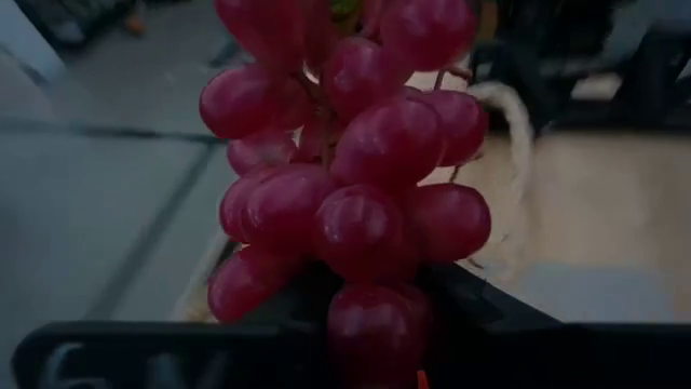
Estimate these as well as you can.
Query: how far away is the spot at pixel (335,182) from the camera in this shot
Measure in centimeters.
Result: Its depth is about 8.6 cm.
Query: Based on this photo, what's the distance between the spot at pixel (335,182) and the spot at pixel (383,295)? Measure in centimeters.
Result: Approximately 2.9 cm.
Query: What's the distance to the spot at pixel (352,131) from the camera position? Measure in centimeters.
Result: Somewhere near 8.4 cm.
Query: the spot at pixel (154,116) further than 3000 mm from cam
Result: No.
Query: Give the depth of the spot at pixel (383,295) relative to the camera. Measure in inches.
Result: It's about 2.9 in away.
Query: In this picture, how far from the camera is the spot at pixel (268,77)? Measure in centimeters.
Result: It's 9.7 cm away.
